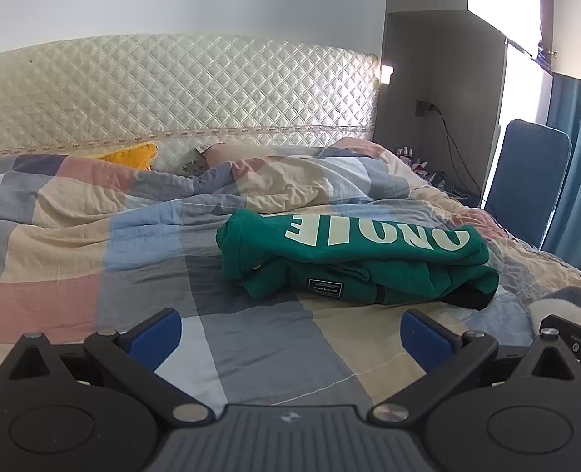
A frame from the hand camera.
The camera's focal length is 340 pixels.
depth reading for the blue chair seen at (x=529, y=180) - 1.133 meters
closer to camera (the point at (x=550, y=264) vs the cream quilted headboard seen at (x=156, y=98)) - the point at (x=550, y=264)
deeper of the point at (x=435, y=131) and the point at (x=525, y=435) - the point at (x=435, y=131)
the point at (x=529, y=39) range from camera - 1.172 meters
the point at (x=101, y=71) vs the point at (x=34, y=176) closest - the point at (x=34, y=176)
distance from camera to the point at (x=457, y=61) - 1.340 meters
